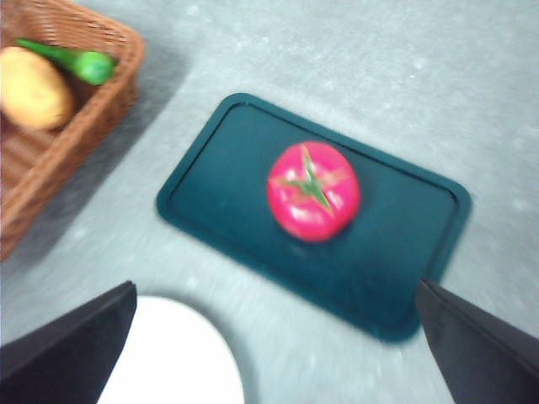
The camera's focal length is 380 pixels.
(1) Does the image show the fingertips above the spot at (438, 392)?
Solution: yes
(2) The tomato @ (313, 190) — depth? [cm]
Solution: 29.1 centimetres
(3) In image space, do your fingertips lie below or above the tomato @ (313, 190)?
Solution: below
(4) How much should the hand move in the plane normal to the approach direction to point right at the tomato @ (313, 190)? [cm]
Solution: right by 2.8 centimetres, then down by 2.6 centimetres
